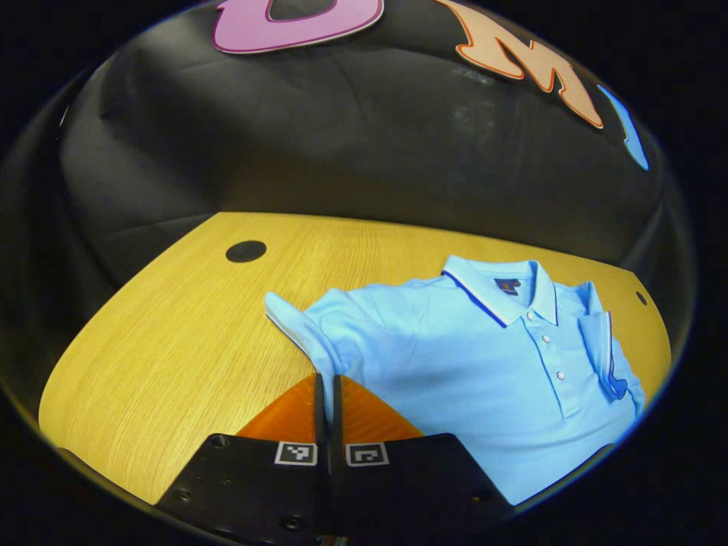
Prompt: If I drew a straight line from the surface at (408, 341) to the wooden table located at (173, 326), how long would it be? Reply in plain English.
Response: Straight line: 8.3 inches.

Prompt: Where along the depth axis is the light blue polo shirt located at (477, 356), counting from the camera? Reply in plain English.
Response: It's about 7.0 inches away.

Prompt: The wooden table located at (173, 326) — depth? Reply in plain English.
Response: Its depth is about 6.5 inches.

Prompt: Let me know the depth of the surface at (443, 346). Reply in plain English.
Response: Maybe 7.3 inches.

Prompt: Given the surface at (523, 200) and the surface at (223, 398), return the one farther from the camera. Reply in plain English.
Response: The surface at (523, 200) lies farther out.

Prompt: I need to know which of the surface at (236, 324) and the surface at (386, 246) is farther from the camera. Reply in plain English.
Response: Farther: the surface at (386, 246)

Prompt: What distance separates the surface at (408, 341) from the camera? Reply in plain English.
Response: 7.4 inches, roughly.

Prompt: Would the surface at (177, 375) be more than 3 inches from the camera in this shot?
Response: Yes

